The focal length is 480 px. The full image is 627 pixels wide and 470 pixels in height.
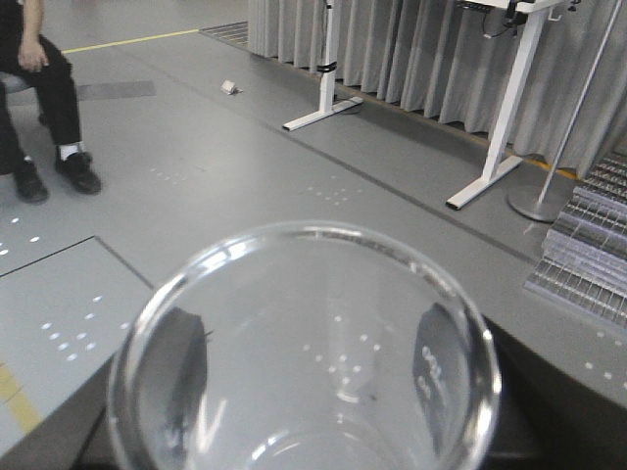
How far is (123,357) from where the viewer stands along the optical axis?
0.296 feet

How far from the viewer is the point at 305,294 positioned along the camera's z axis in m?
0.111

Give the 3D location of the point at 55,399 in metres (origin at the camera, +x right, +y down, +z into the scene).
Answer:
(-0.661, 0.463, 1.256)

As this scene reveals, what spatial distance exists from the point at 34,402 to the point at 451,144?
7.227 feet

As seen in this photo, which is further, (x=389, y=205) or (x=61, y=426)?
(x=389, y=205)

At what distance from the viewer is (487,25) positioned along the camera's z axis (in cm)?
184.0

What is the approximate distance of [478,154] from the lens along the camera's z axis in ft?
8.410

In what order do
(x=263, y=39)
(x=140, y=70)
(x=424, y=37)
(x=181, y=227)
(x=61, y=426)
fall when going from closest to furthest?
(x=61, y=426) < (x=181, y=227) < (x=424, y=37) < (x=140, y=70) < (x=263, y=39)

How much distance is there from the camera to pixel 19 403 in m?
1.245

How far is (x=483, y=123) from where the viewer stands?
2661 millimetres

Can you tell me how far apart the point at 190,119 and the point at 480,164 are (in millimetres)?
1574

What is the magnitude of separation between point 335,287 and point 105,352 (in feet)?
4.737

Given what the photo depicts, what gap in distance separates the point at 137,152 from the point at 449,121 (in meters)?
1.692

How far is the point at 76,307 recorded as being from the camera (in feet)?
4.991

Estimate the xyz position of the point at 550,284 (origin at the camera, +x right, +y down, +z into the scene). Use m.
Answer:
(0.856, 0.234, 1.757)

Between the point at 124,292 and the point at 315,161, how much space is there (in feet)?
3.786

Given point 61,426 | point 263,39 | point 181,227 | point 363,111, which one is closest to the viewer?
point 61,426

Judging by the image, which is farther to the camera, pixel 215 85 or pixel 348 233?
pixel 215 85

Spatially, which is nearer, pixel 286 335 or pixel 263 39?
pixel 286 335

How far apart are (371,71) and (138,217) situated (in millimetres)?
1775

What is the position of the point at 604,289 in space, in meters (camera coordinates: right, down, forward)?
(1.038, 0.248, 1.734)

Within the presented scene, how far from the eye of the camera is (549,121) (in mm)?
2453

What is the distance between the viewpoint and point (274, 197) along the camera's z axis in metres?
2.114
